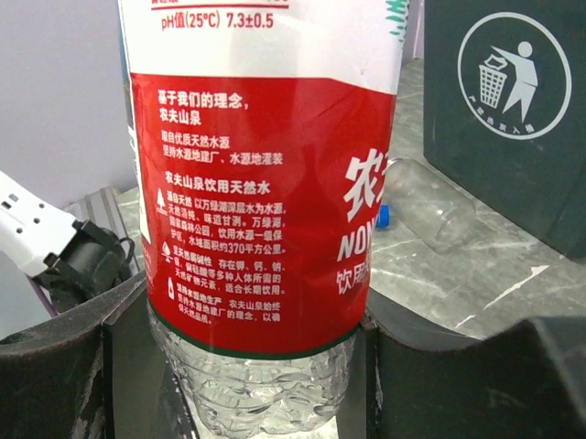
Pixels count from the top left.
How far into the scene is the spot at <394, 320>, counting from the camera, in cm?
Approx. 8.7 centimetres
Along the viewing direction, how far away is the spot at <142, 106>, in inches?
Approx. 2.7 inches
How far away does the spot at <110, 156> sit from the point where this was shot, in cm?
Approx. 68.0 centimetres
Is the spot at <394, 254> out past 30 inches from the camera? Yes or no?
No
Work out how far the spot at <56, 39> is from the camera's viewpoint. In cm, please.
Approx. 53.1 centimetres
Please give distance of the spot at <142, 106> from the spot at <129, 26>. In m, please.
Approx. 0.013 metres
